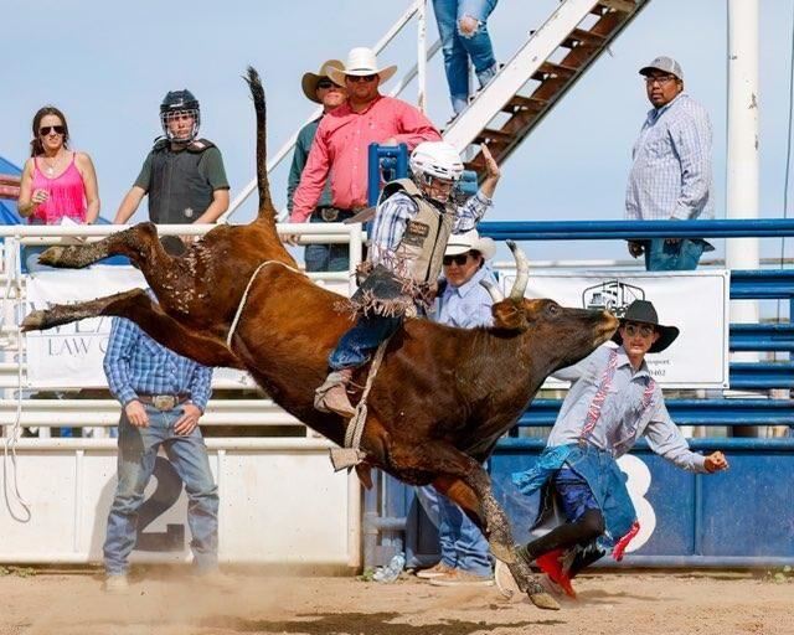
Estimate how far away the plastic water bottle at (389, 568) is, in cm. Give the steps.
Endpoints: (372, 580), (405, 557)
True span ≈ 22.7 cm
Apparent span = √((405 - 372)² + (580 - 557)²) = 40 px
Focal length ≈ 2770 px
Depth = focal length · true span / apparent span = 2770 · 22.7 / 40 = 1572.0 cm
